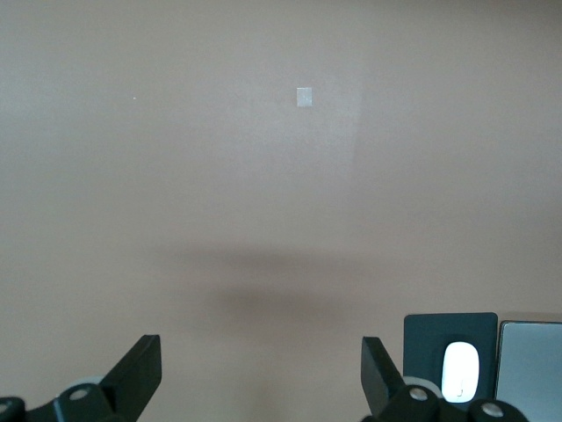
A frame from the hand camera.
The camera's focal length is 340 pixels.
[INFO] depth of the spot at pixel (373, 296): 58.6 cm.
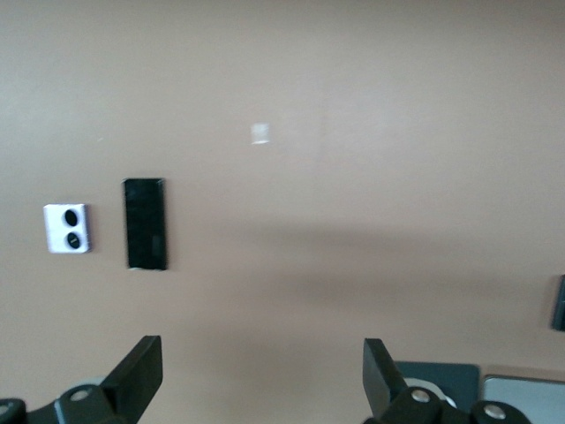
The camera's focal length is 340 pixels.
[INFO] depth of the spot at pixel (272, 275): 55.9 cm.
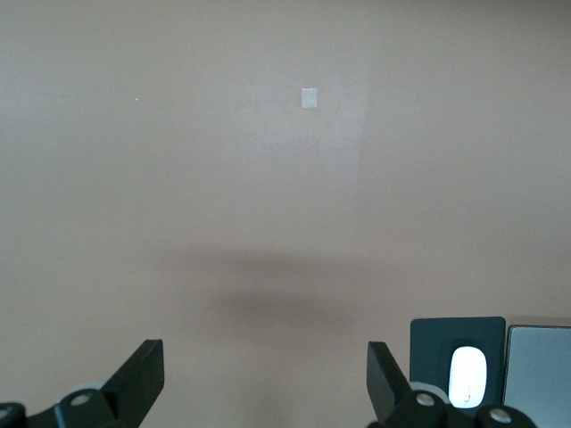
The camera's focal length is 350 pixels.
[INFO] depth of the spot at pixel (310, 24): 53.4 cm.
